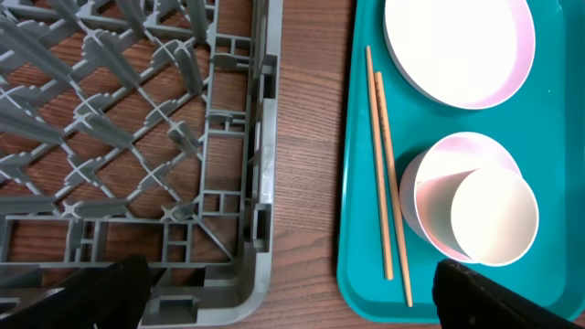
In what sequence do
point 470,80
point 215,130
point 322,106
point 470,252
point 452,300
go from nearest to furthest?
point 452,300 < point 470,252 < point 215,130 < point 322,106 < point 470,80

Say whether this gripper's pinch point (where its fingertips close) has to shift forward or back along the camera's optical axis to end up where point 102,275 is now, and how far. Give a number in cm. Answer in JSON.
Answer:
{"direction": "back", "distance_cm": 2.0}

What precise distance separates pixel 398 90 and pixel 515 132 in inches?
6.19

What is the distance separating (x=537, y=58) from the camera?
1.193 feet

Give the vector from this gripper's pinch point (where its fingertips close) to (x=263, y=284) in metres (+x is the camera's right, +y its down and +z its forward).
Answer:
(-0.017, 0.037, 0.080)

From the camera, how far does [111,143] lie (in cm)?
21.7

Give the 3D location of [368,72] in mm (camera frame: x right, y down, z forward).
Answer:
(79, -98, 311)

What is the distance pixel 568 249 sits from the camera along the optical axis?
345 millimetres

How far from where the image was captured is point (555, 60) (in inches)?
14.54

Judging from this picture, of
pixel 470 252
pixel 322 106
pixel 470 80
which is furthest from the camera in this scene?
pixel 470 80

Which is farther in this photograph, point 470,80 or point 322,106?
point 470,80

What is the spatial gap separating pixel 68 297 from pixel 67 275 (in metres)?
0.22

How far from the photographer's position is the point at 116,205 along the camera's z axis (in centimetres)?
21.5

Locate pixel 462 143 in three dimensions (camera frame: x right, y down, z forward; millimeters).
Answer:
(164, -21, 287)

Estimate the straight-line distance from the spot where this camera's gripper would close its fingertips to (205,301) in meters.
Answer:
0.11

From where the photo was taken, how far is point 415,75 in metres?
0.32

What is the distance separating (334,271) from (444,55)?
26.4 centimetres

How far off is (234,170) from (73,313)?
8.35 inches

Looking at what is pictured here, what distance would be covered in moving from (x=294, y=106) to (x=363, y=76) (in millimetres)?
81

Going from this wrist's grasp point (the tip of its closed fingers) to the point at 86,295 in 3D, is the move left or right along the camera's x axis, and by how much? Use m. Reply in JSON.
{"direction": "left", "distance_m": 0.046}

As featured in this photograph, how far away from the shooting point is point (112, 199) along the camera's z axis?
0.22 meters

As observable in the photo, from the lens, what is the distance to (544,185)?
349 mm

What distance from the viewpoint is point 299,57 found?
0.30m

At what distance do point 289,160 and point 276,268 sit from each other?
10.3 centimetres

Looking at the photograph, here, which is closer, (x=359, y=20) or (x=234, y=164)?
(x=234, y=164)

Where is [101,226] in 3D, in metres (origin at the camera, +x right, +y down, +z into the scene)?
(-0.155, 0.049, 0.239)

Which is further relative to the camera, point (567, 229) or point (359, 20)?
point (567, 229)
